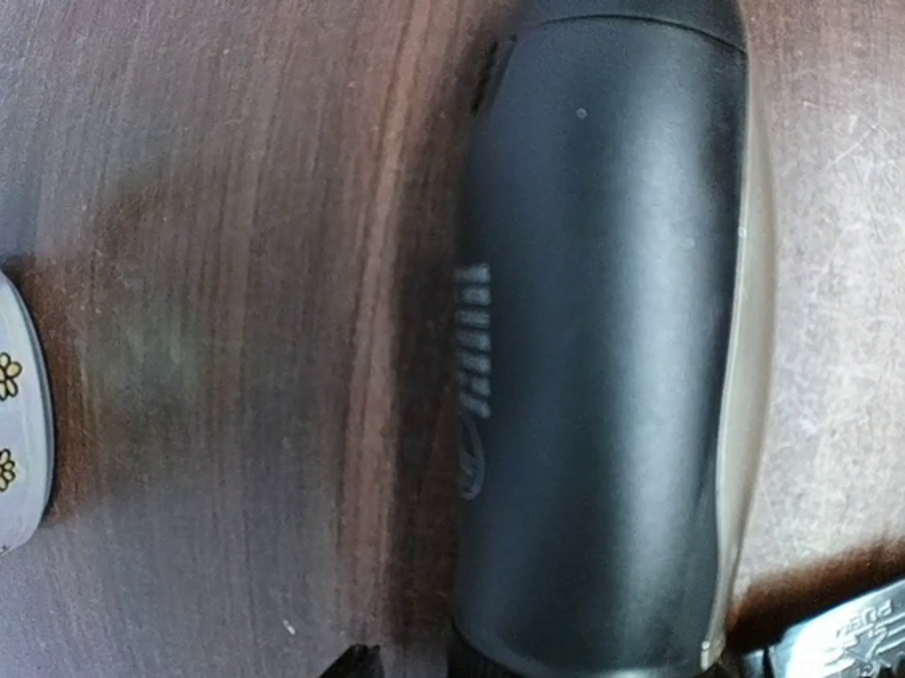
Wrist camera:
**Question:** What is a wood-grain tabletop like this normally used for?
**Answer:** It is normally used for setting things on.

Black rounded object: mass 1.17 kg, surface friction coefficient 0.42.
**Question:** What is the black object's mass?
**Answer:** 1.17 kg

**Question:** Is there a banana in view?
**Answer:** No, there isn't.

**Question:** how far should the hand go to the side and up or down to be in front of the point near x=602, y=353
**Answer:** Right: 0.008 meters and up: 0.067 meters.

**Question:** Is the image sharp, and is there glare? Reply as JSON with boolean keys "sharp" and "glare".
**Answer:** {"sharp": false, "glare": true}

